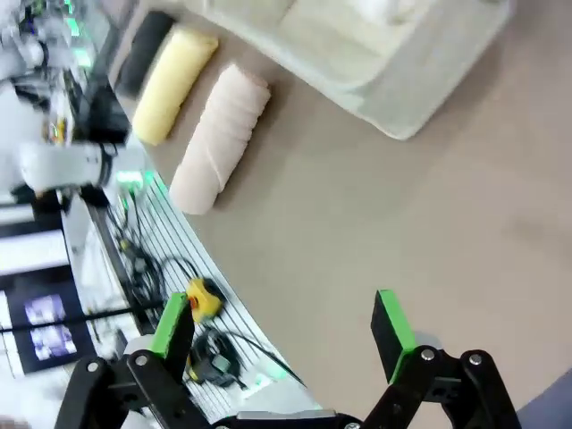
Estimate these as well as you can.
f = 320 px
What's the z-distance of the surface at x=60, y=43 from the camera? Tell me briefly.
The scene depth at the surface at x=60, y=43 is 55.4 inches.

What's the z-distance of the surface at x=172, y=221 from the camera? Tell me briefly.
The scene depth at the surface at x=172, y=221 is 33.2 inches.

What's the z-distance of the surface at x=104, y=325 from the camera? Tell me briefly.
The scene depth at the surface at x=104, y=325 is 43.8 inches.

What's the z-distance of the surface at x=401, y=52 from the camera? Tell me briefly.
The scene depth at the surface at x=401, y=52 is 7.7 inches.

